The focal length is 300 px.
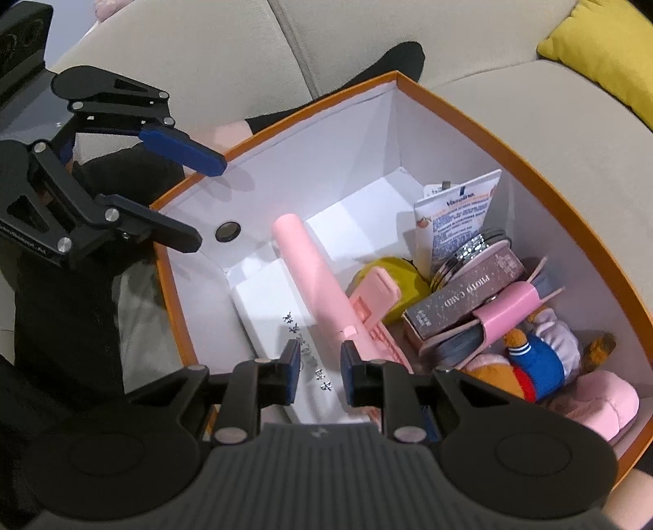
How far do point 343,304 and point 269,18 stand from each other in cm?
34.8

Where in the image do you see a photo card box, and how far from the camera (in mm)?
(465, 297), 160 mm

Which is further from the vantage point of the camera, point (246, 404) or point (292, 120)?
point (292, 120)

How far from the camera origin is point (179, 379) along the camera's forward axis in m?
0.081

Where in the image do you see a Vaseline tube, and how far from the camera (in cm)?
[457, 216], 14.9 cm

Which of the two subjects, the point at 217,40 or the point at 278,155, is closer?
the point at 278,155

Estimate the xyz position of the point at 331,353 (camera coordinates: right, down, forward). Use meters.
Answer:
(0.007, 0.055, 0.210)

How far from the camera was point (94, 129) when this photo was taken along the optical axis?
12.5 cm

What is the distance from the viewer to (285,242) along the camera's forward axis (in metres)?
0.233

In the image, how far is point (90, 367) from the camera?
251 mm

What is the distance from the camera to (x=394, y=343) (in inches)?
7.51

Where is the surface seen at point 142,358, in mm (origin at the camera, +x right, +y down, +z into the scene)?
(-192, 88, 276)

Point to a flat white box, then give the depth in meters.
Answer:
(269, 310), 0.245 meters

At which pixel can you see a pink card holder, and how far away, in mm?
[502, 322], 133 mm

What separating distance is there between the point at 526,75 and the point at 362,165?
0.393 meters

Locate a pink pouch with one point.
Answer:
(600, 403)

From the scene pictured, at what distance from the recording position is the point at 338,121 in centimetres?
20.1

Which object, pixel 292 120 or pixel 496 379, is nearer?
pixel 496 379

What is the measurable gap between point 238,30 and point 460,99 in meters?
0.302

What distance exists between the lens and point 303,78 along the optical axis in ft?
1.078

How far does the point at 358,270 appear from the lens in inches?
9.82

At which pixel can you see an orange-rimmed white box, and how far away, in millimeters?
[449,142], 174 millimeters

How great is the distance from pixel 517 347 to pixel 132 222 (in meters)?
0.212
